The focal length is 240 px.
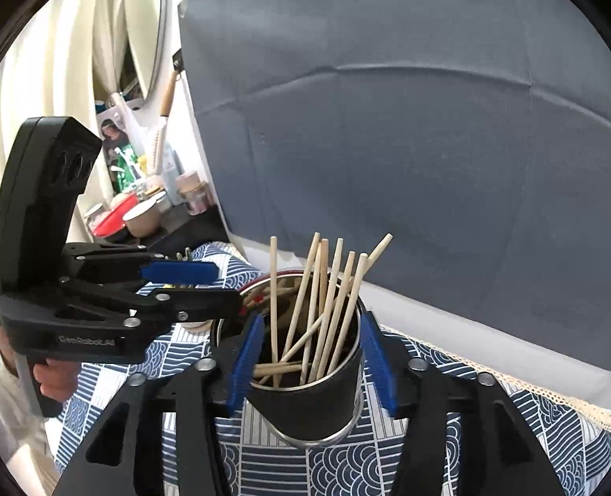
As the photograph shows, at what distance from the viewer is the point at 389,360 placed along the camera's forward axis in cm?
7.9

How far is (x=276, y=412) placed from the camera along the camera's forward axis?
0.139 metres

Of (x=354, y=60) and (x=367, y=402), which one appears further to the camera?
(x=367, y=402)

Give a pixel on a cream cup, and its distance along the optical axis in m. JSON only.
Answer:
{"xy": [142, 219], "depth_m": 0.484}

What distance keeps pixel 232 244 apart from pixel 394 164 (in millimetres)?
504

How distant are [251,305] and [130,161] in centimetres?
86.8

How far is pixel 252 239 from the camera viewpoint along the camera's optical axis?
1.822 feet

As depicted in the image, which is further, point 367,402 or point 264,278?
point 367,402

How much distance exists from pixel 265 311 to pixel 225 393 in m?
0.131

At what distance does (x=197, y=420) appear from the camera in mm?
49

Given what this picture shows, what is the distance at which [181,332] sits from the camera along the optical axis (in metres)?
0.350

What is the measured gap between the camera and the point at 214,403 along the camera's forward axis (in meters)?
0.060

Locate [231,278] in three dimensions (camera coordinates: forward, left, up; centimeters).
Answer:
(44.7, 14.0, -5.7)

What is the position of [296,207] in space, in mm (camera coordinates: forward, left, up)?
(399, 15, 67)

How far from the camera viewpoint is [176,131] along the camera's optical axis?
542mm

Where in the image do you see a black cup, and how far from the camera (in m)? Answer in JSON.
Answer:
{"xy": [304, 406], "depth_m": 0.130}

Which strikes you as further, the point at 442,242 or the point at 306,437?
the point at 442,242

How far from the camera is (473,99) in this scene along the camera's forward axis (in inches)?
6.05

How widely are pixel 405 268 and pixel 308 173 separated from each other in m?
0.192
